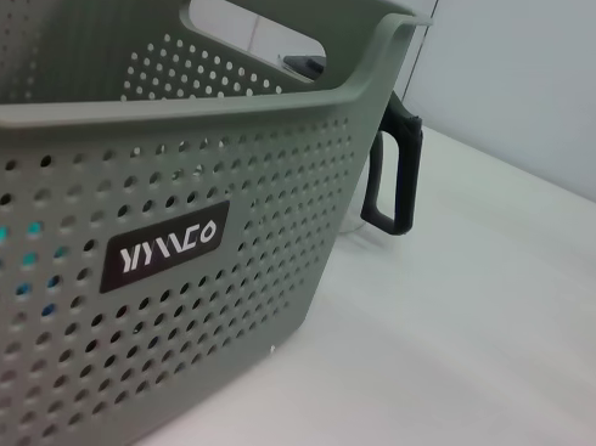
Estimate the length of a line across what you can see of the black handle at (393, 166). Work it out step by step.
Actual span ≈ 9.8 cm
Edges: (385, 231), (402, 106)
Apparent span = √((402 - 385)² + (231 - 106)²) = 126 px
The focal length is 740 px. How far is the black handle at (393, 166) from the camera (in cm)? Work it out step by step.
Depth = focal length × actual span / apparent span = 740 × 9.8 / 126 = 57.6 cm
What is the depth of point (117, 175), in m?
0.23
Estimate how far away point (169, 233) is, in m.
0.26
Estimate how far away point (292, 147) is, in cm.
31.0
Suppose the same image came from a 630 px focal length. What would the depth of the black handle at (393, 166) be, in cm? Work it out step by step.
Depth = focal length × actual span / apparent span = 630 × 9.8 / 126 = 49.0 cm
